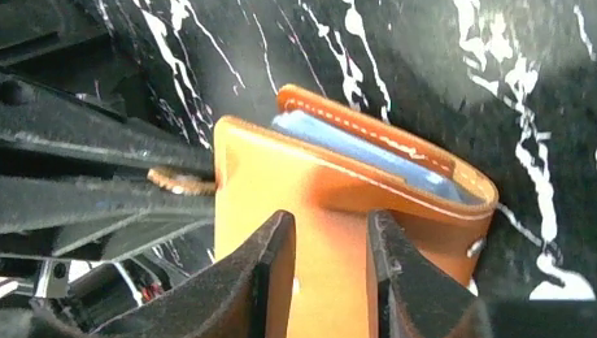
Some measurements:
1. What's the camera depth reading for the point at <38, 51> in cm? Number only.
29.6
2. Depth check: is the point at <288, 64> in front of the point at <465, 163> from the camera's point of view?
No.
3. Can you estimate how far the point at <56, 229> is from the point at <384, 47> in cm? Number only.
13.4
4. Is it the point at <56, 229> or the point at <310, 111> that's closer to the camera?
point at <310, 111>
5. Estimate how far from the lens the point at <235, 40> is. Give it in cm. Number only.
21.3
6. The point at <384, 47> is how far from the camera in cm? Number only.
14.9
